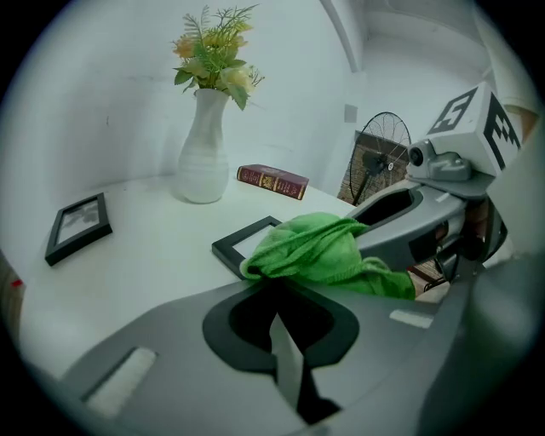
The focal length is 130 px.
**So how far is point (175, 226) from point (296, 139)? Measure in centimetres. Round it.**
I'd say 82 cm.

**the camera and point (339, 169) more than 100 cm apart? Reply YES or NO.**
YES

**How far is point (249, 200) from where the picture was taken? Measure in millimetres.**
292 mm.

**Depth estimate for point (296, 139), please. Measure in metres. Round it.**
That's 0.74 m.

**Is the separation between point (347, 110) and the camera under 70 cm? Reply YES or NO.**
NO

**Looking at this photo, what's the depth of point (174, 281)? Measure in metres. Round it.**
About 0.10 m from the camera.

